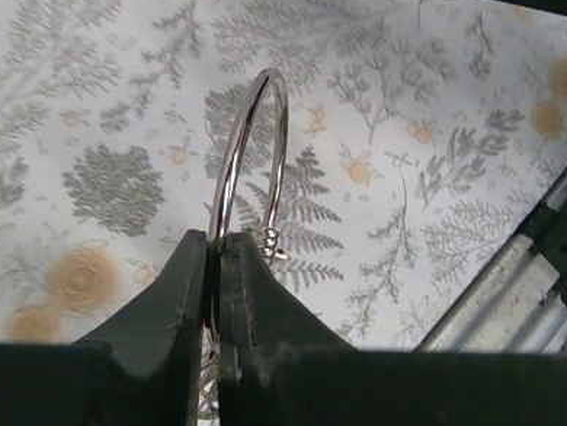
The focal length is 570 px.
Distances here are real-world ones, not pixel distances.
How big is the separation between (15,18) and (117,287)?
0.610 ft

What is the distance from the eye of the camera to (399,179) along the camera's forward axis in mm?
401

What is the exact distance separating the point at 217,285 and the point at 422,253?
301 millimetres

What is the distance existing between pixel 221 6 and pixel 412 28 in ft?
0.47

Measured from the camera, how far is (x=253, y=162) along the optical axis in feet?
1.23

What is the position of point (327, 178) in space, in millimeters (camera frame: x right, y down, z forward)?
(29, -24, 386)

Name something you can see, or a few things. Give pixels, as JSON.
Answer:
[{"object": "keyring", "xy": [266, 76]}]

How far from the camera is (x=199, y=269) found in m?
0.11

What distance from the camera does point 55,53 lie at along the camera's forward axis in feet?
1.14

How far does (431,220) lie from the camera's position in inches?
15.86

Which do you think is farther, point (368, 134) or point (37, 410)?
point (368, 134)

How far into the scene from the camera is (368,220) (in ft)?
1.28

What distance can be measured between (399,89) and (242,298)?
342 millimetres

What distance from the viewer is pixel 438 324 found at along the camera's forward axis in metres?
0.40

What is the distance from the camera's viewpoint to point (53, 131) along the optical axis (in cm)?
34.1

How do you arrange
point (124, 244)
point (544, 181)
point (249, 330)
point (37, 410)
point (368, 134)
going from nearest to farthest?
point (37, 410), point (249, 330), point (124, 244), point (368, 134), point (544, 181)

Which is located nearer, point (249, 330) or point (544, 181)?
point (249, 330)

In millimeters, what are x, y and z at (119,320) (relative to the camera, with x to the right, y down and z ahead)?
(-25, 17, 87)
